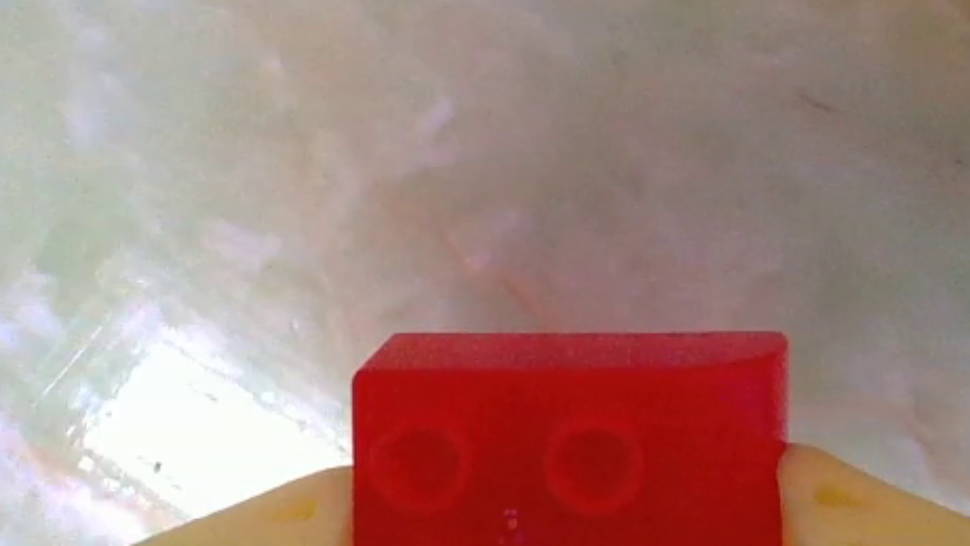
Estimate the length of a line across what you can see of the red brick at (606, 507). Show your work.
Actual size ≈ 4.2 cm
Edges: (355, 507), (781, 507)
Size in the image = 781 - 355 = 426 px
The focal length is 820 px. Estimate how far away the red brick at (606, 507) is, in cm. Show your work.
Distance from the camera = focal length * actual size / size in the image = 820 * 4.2 / 426 = 8.1 cm
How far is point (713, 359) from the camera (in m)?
0.084
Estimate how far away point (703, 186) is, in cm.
12.4
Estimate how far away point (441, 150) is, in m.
0.124
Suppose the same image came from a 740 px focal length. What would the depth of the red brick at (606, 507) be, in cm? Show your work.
Distance from the camera = focal length * actual size / size in the image = 740 * 4.2 / 426 = 7.3 cm
